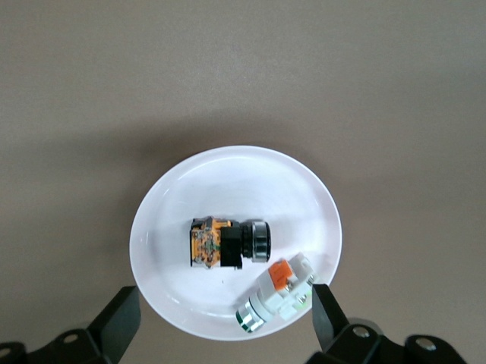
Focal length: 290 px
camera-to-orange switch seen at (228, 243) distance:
245 mm
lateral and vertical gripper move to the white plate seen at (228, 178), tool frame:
left 3 mm; up 53 mm
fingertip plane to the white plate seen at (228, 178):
99 mm
